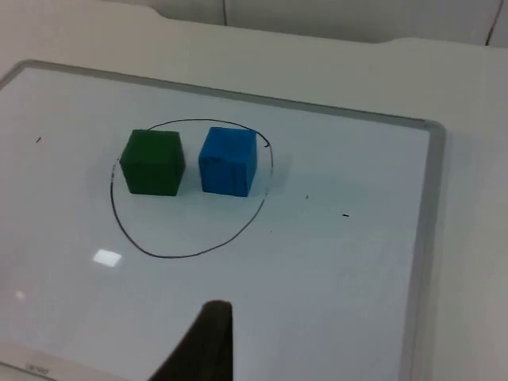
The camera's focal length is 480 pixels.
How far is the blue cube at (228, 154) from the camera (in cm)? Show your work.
True size ≈ 6.9 cm
Edges: (223, 194), (232, 129)
Size in the image = √((232 − 223)² + (194 − 129)²) = 66 px
Depth = focal length × true size ÷ size in the image = 480 × 6.9 ÷ 66 = 50.2 cm
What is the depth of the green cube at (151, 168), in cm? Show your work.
True size ≈ 6.7 cm
Edges: (151, 195), (153, 131)
Size in the image = √((153 − 151)² + (195 − 131)²) = 64 px
Depth = focal length × true size ÷ size in the image = 480 × 6.7 ÷ 64 = 50.2 cm
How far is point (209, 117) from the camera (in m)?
0.604
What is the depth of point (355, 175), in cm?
52.4
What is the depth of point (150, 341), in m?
0.408
